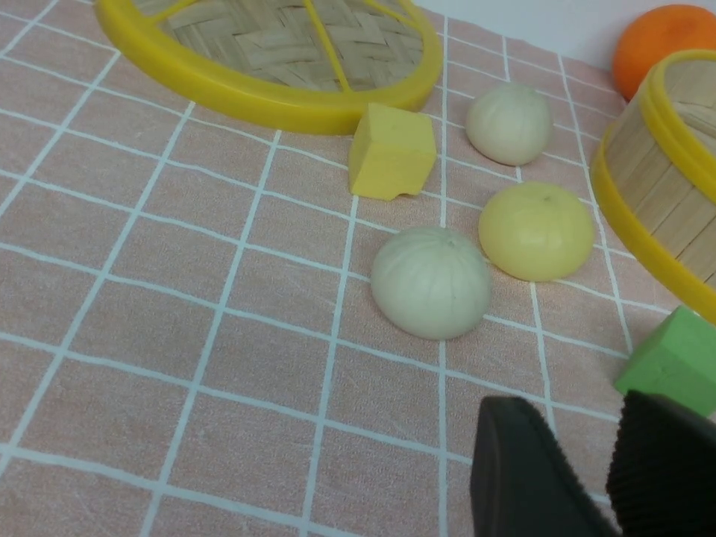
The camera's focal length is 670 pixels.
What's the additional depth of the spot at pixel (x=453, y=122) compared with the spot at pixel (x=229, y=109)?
7.3 centimeters

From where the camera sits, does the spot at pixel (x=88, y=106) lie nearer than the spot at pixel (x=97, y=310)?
no

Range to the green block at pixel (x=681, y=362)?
29.0 centimeters

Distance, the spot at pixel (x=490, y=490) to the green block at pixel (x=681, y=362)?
22.0 centimeters

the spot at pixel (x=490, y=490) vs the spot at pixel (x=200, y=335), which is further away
the spot at pixel (x=200, y=335)

